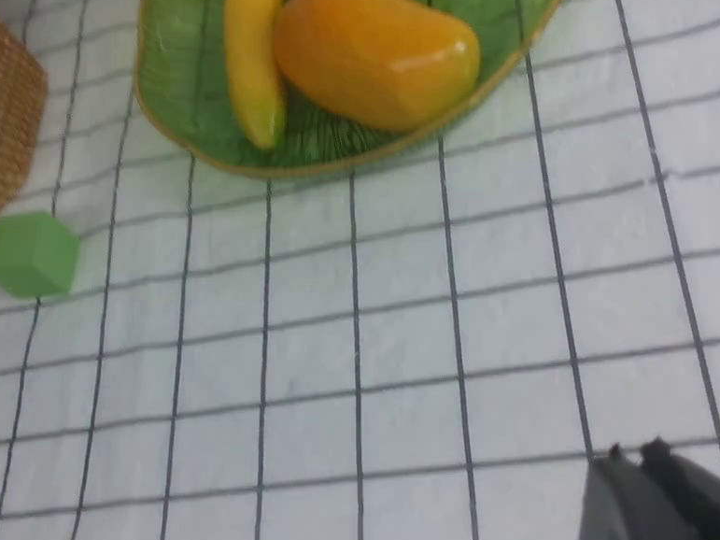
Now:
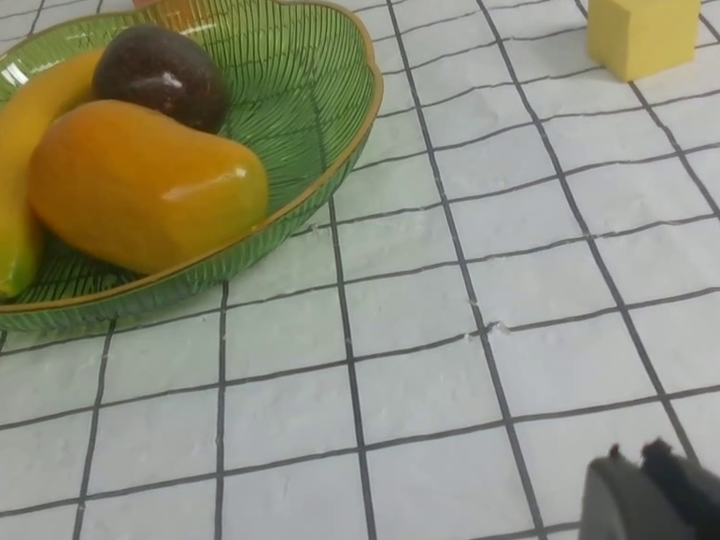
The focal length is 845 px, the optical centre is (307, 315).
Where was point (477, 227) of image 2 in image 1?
[658, 73]
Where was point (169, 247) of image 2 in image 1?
[403, 118]
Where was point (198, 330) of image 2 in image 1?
[423, 176]
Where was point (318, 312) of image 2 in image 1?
[520, 160]
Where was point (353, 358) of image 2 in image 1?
[551, 200]
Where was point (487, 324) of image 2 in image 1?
[664, 171]
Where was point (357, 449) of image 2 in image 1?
[557, 279]
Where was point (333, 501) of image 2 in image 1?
[540, 318]
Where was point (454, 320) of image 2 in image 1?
[635, 167]
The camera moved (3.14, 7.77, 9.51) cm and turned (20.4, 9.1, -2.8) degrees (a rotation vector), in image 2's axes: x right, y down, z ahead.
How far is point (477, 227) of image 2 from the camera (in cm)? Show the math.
Match in image 1: (658, 73)
Lens distortion: small
Corrected for the turn = (658, 73) rotated by (-20.4, -9.1, 2.8) degrees = (503, 398)
Shift in y = 398 - 227 = 171 px
Pixels from centre = 398 - 315 = 83 px
Depth = (focal length · move down - pixels from centre · move ahead) / shift = (845 · 7.77 - 83 · 9.51) / 171 = (6565.65 - 789.33) / 171 = 5776.32 / 171 = 33.8 cm
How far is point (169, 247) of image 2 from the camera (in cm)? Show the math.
Match in image 1: (403, 118)
Lens distortion: small
Corrected for the turn = (403, 118) rotated by (-20.4, -9.1, 2.8) degrees = (268, 425)
Shift in y = 425 - 247 = 178 px
Pixels from centre = 425 - 315 = 110 px
Depth = (focal length · move down - pixels from centre · move ahead) / shift = (845 · 7.77 - 110 · 9.51) / 178 = (6565.65 - 1046.1) / 178 = 5519.55 / 178 = 31.0 cm
